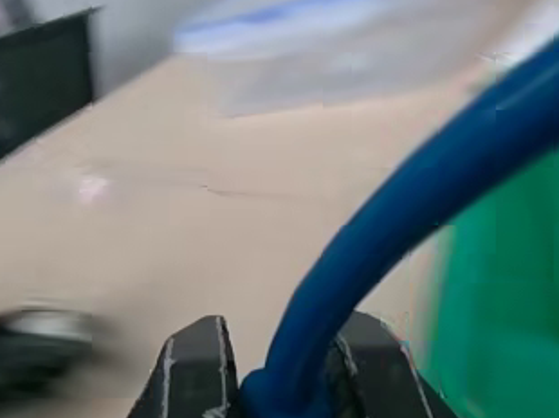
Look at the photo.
(1) What is the distance between the camera and the spot at pixel [549, 233]?
Solution: 199 mm
(2) Taking depth into account, what's the distance between the spot at pixel [487, 280] and the spot at pixel [467, 262]?
Solution: 7 mm
(3) Which one is more in the foreground, the spot at pixel [256, 381] or the spot at pixel [354, 63]?
Solution: The spot at pixel [256, 381]
(4) Distance, the spot at pixel [256, 381] to the spot at pixel [354, 63]?
Solution: 382 mm
(5) How far from the camera would you say the spot at pixel [487, 280] is?
Solution: 168 mm
(6) From where the camera sits, does the spot at pixel [467, 262] lie nearer than the spot at pixel [184, 399]?
Solution: No
(7) How far is the spot at pixel [199, 352] from where the picture was taken?
Solution: 78 mm
